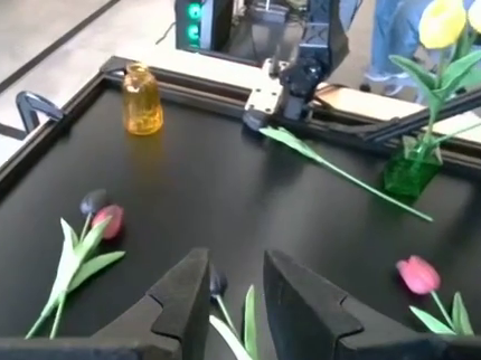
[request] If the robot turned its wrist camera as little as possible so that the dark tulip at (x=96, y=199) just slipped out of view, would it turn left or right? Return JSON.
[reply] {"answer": "right"}
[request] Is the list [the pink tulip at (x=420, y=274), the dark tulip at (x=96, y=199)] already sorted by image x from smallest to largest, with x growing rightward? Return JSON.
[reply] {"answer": "no"}
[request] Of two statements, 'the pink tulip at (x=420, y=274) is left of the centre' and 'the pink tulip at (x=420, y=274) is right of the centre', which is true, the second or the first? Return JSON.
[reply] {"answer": "the second"}
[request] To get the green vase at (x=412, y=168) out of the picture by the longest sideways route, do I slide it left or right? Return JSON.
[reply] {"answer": "left"}
